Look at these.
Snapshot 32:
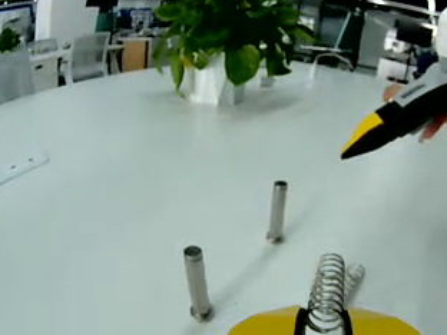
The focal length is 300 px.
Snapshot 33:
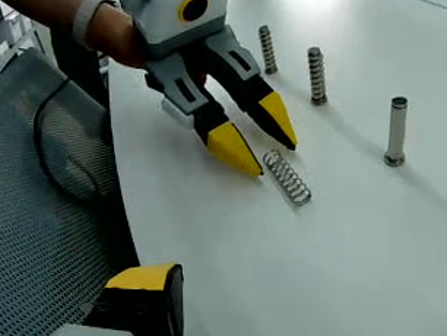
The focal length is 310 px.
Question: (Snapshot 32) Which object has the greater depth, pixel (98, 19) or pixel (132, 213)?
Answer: pixel (98, 19)

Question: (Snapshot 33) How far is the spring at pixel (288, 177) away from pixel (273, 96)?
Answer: 69 mm

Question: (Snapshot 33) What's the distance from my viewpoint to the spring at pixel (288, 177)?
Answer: 230 mm

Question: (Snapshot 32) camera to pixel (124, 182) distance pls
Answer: 363 mm

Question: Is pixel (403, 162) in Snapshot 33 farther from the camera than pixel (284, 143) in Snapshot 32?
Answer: no

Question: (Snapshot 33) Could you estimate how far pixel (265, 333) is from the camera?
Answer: 166 mm

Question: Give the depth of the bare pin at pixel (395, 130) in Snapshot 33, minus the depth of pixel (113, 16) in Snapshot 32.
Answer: -3161 mm

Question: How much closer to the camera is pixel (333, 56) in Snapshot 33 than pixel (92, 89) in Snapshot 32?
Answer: 531 mm

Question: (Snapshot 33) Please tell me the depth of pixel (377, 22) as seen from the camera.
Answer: 392 mm

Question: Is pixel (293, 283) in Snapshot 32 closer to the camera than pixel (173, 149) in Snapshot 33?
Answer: yes

